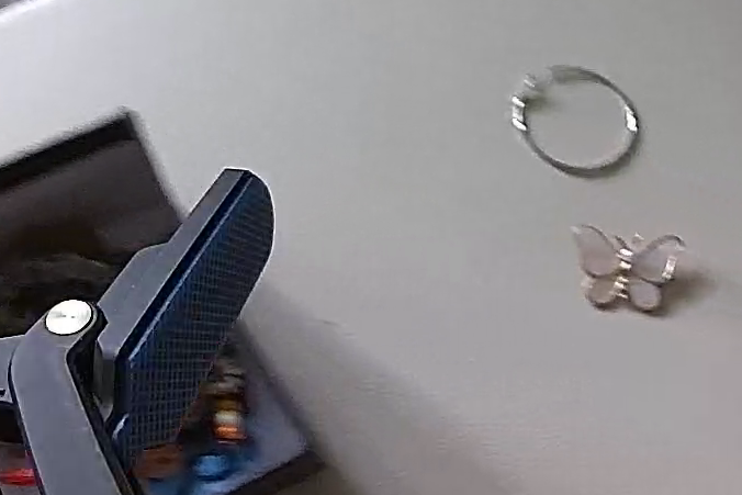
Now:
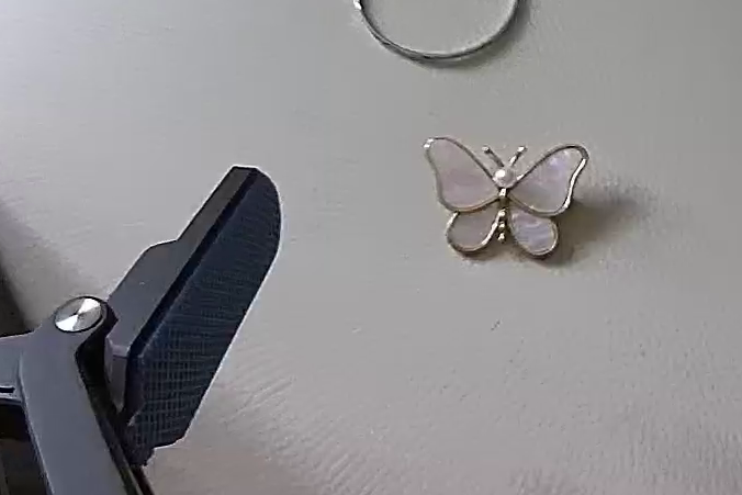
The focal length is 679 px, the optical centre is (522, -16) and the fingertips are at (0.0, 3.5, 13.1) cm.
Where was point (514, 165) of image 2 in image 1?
[634, 247]
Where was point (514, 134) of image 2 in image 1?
[633, 226]
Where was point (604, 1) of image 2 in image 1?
[694, 137]
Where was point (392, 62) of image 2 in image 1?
[545, 168]
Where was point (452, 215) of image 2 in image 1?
[590, 279]
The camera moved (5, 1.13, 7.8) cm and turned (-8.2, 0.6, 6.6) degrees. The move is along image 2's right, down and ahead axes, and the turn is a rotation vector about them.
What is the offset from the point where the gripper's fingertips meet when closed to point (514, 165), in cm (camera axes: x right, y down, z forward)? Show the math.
Same point in image 1: (634, 247)
Lens distortion: too large to triangulate
Estimated depth ≈ 17.4 cm
Right of the camera ≈ -0.2 cm
Down from the camera ≈ 4.8 cm
Offset = (right, down, depth) - fingertips = (-0.2, 4.8, 17.4) - (0.0, 3.5, 13.1) = (-0.2, 1.3, 4.3) cm
Between the fingers? no
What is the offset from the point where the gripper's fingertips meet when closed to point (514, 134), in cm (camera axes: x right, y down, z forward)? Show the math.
Same point in image 1: (633, 226)
Lens distortion: too large to triangulate
Estimated depth ≈ 18.0 cm
Right of the camera = (x - centre x) * depth / focal length = (514 - 522) * 18.0 / 679 = -0.2 cm
Down from the camera = (y - centre y) * depth / focal length = (134 - (-16)) * 18.0 / 679 = 4.0 cm
Offset = (right, down, depth) - fingertips = (-0.2, 4.0, 18.0) - (0.0, 3.5, 13.1) = (-0.2, 0.5, 4.9) cm
Between the fingers? no
